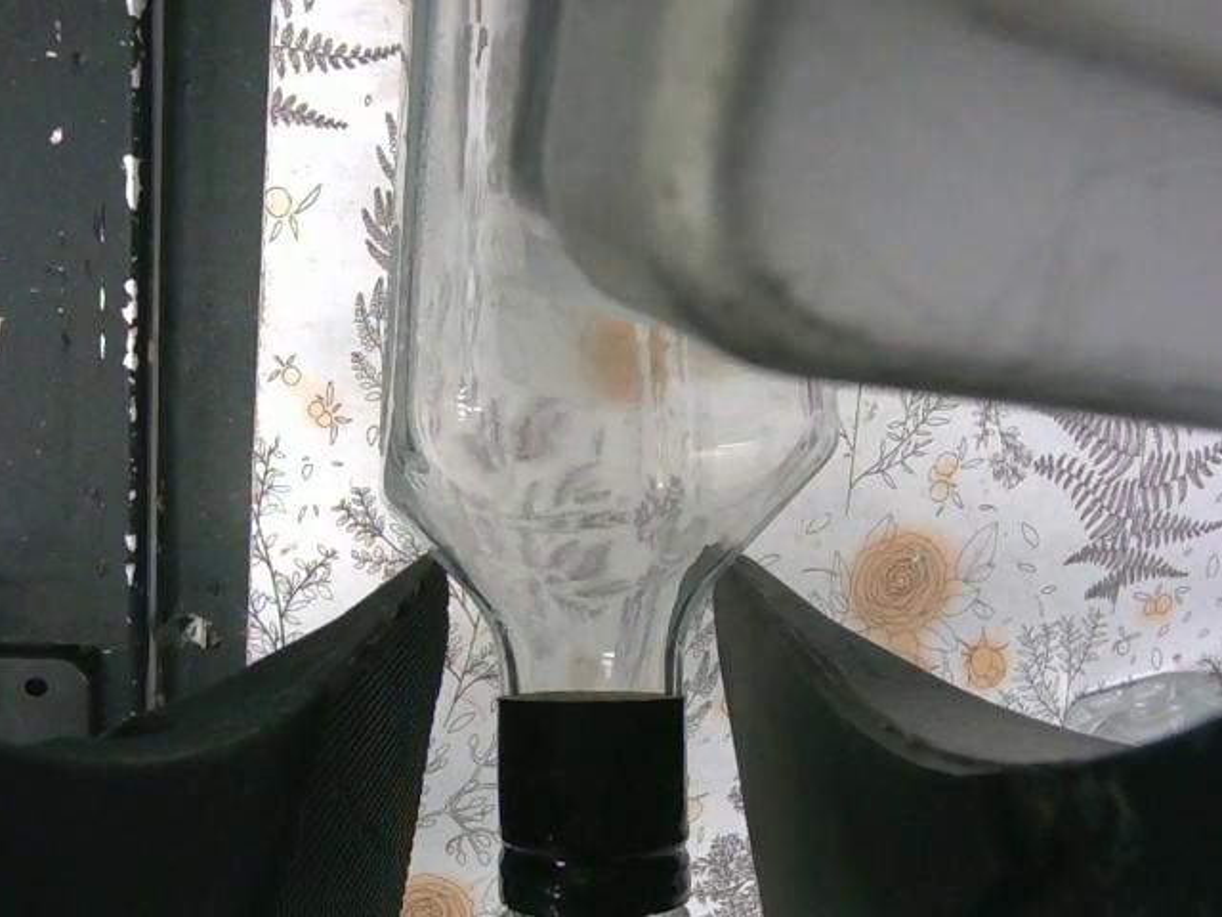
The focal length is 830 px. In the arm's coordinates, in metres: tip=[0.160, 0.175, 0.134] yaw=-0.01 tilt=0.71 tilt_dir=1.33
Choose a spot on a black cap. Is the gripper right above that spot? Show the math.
Black cap: pixel (589, 746)
Spot straight below the gripper: (583, 569)
Offset right in the image ~ -0.008 m
Offset up in the image ~ -0.008 m
Image right, in the arm's axes = (cos(yaw), sin(yaw)) = (cos(-0.01), sin(-0.01)) = (1.000, -0.010)
Image up, in the arm's axes = (-sin(yaw), cos(yaw)) = (0.010, 1.000)
Move = offset right * image right + offset up * image up = -0.008 * (1.000, -0.010) + (-0.008) * (0.010, 1.000) = (-0.008, -0.008) m
New position = tip + move = (0.160, 0.175) + (-0.008, -0.008) = (0.152, 0.167) m
Distance to move = sqrt((-0.008)**2 + (-0.008)**2) = 0.011 m
Lined up (within 0.02 m)? 0.011 < 0.02, so yes
